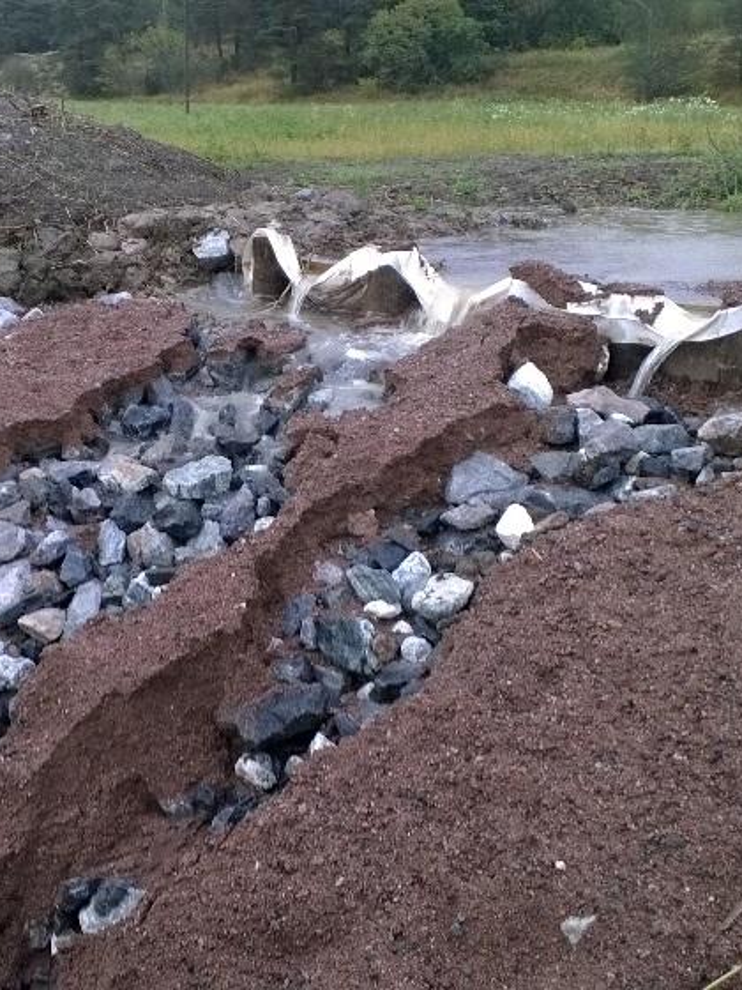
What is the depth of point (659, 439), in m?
4.16
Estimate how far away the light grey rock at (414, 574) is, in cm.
369.3
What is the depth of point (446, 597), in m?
3.52
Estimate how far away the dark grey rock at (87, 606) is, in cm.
391.8
